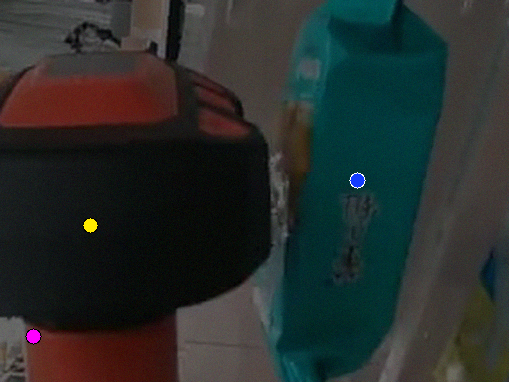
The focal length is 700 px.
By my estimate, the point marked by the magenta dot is 0.104 metres from the camera.
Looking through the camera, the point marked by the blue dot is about 0.188 metres away.
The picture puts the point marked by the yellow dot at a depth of 0.085 metres.
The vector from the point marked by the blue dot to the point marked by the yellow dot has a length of 0.114 metres.
